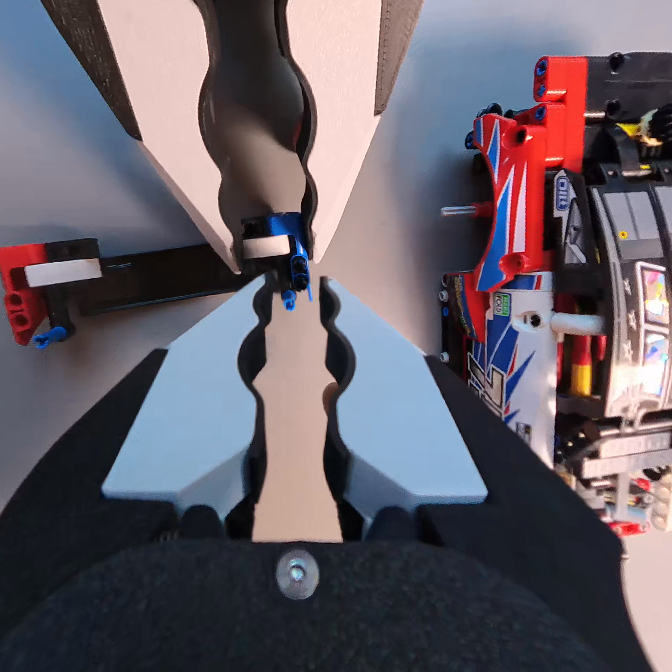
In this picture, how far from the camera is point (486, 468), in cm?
7.2 centimeters.
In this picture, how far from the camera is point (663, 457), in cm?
18.2 centimeters.
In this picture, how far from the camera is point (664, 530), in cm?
20.0 centimeters.
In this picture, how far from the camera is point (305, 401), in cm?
19.1 centimeters.
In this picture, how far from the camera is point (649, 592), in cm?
27.4 centimeters.
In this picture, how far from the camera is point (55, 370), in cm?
15.8 centimeters.
